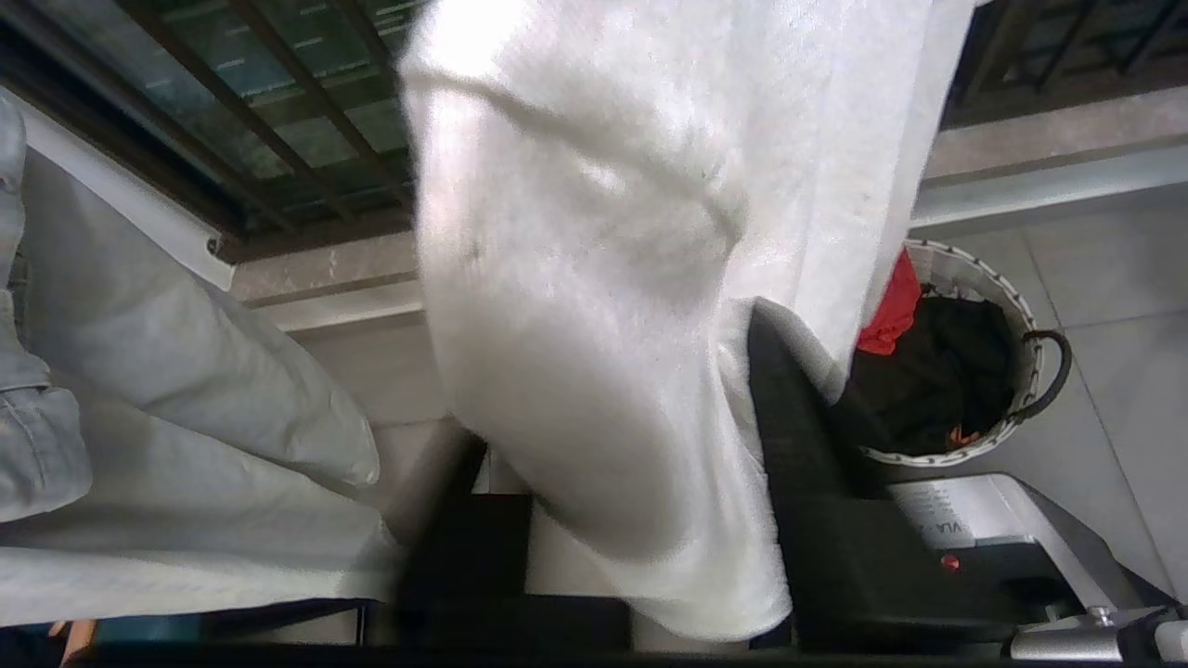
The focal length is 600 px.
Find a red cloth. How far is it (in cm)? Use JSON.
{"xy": [893, 321], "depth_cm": 88.8}
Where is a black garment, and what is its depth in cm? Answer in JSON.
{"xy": [938, 386], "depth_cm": 89.0}
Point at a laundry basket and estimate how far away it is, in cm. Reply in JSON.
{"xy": [950, 270], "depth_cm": 96.1}
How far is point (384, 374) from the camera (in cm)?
134.3
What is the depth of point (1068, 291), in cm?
119.0
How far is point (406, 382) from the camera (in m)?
1.324
